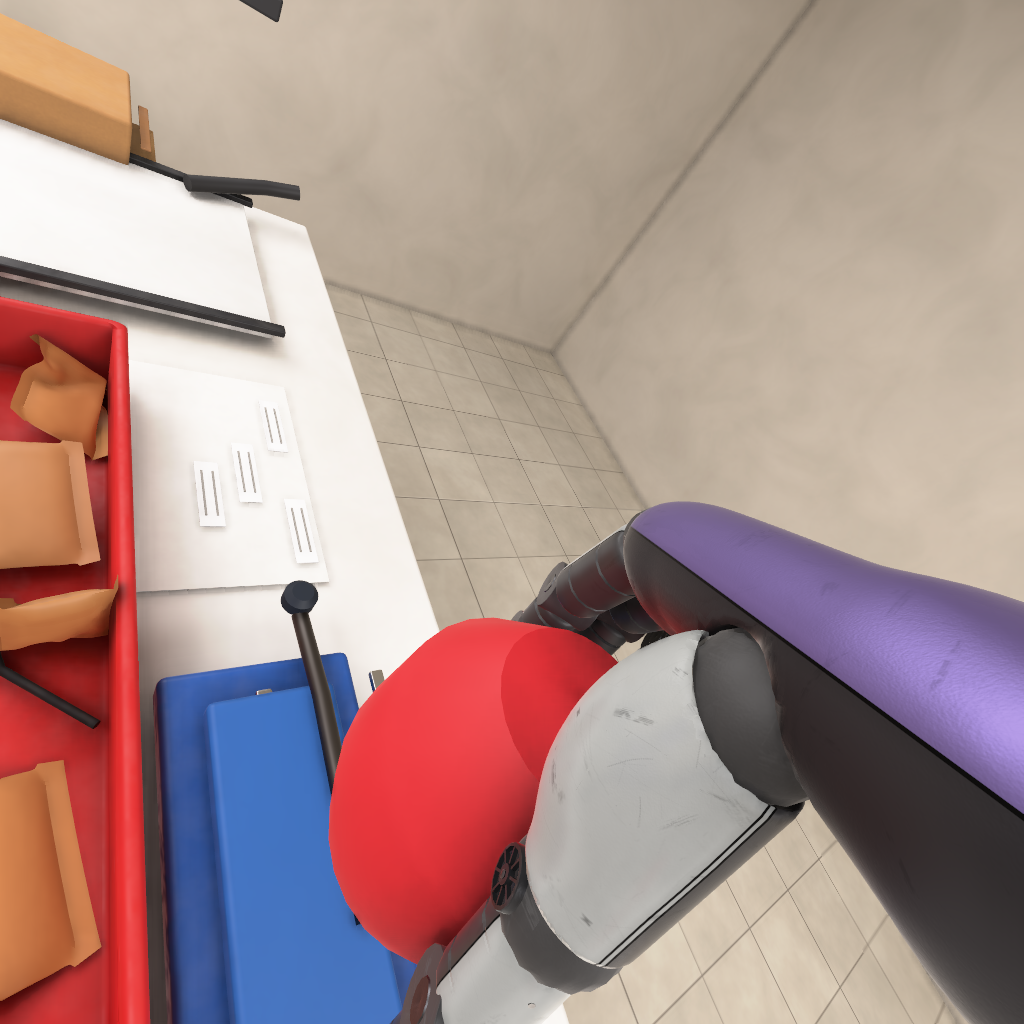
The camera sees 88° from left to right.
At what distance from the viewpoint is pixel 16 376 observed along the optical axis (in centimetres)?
77.4

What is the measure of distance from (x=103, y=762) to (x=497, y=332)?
3.32 m

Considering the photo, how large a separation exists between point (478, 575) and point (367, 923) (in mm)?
1898

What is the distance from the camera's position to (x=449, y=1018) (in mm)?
152

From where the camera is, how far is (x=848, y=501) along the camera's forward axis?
2.37 meters

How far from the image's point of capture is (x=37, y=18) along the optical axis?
1.72 metres

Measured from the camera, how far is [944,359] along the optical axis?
6.981 ft

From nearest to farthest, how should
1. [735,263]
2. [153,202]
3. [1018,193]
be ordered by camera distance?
[153,202] → [1018,193] → [735,263]

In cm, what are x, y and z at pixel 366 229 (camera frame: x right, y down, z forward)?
(-73.2, -142.1, 265.9)

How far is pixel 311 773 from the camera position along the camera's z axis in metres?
0.58

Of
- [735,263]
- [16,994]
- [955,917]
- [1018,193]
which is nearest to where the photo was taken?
[955,917]

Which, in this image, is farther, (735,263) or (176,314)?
(735,263)

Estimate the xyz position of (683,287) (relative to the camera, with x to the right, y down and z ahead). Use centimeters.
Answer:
(99.1, -129.7, 305.4)

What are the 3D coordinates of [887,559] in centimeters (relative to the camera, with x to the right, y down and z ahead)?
(160.1, 20.3, 225.4)

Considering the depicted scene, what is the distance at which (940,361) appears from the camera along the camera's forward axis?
84.15 inches

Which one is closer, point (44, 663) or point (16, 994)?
point (16, 994)

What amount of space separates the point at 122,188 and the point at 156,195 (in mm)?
65

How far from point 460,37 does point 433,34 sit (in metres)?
0.12

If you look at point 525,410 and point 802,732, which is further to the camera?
point 525,410

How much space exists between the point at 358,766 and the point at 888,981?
9.287 ft

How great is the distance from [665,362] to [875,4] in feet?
5.68

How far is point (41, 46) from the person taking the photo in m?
1.13

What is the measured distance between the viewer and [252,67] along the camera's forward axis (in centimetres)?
200.9
